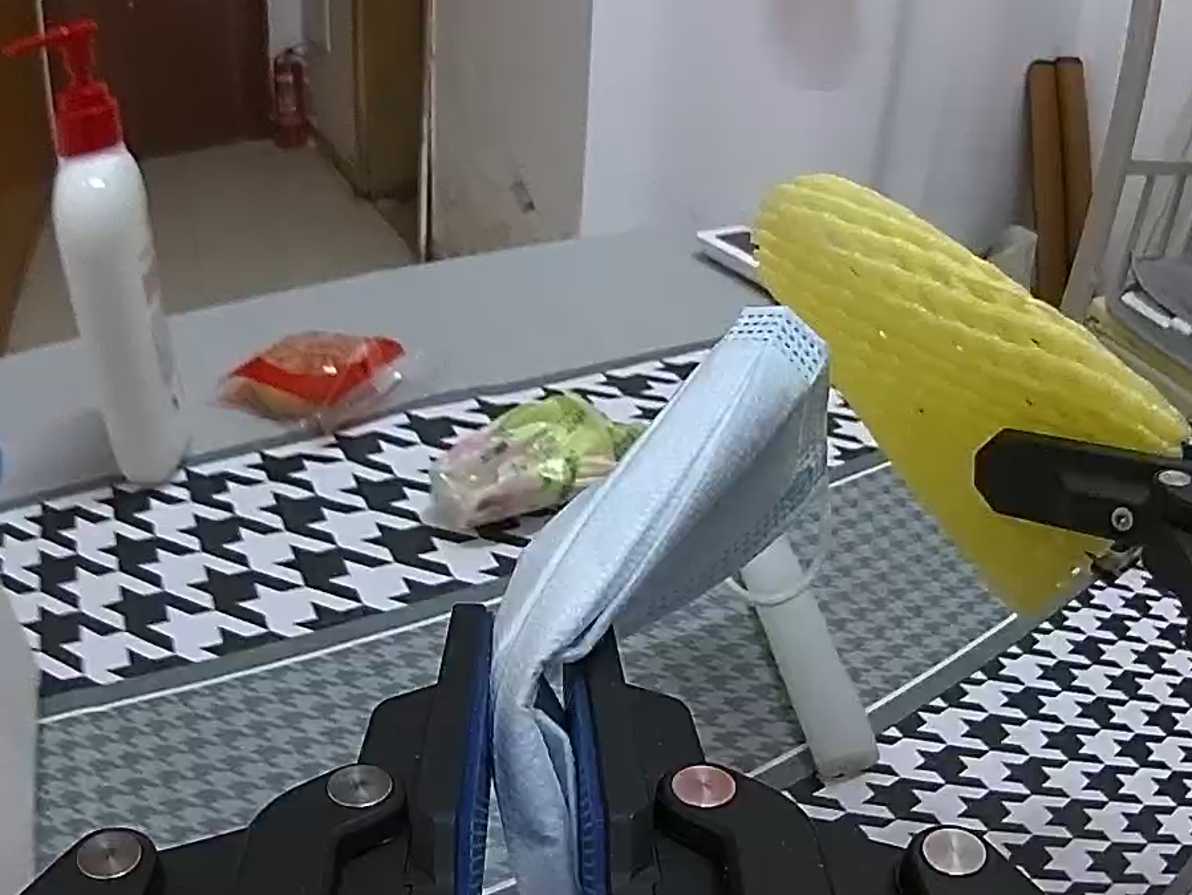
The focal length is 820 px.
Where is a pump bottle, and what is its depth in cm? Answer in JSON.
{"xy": [110, 315], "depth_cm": 29.5}
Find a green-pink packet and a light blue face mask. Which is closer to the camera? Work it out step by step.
Green-pink packet: pixel (521, 456), depth ≈ 32.1 cm
Light blue face mask: pixel (680, 474), depth ≈ 11.7 cm
Comparison: 11.7 < 32.1
Closer: light blue face mask
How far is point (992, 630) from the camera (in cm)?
28.1
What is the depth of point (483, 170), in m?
1.810
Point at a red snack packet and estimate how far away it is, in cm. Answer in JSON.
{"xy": [315, 373], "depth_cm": 38.2}
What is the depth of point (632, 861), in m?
0.072
